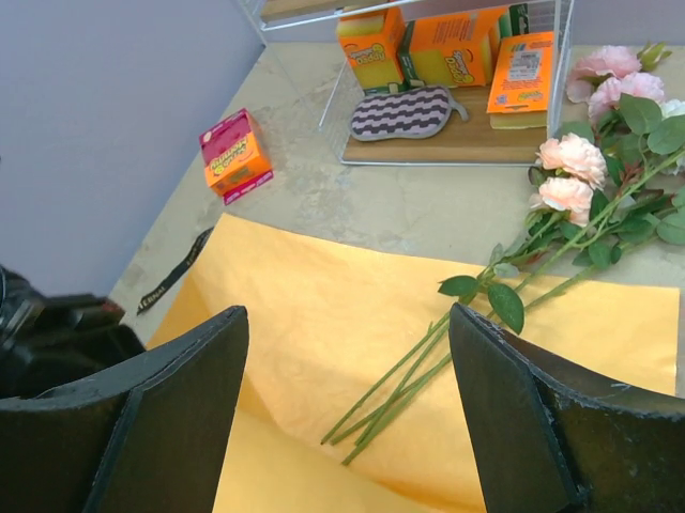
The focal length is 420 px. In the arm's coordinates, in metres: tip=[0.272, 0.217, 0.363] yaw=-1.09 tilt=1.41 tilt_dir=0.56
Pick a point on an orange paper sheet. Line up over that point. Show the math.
Orange paper sheet: pixel (336, 310)
Spot straight below the gripper: (482, 434)
Gap right in the picture ≈ -0.161 m
Gap up in the picture ≈ 0.158 m
Picture right, in the arm's axes = (cos(yaw), sin(yaw)) = (cos(-1.09), sin(-1.09)) = (0.462, -0.887)
Picture up, in the arm's axes = (-sin(yaw), cos(yaw)) = (0.887, 0.462)
Move = gap right × picture right + gap up × picture up = -0.161 × (0.462, -0.887) + 0.158 × (0.887, 0.462) = (0.066, 0.216) m
New position = tip + move = (0.272, 0.217) + (0.066, 0.216) = (0.338, 0.433) m
Distance to move = √(0.066² + 0.216²) = 0.226 m
Lined up before moving (within 0.02 m)? 0.226 ≥ 0.02, so no
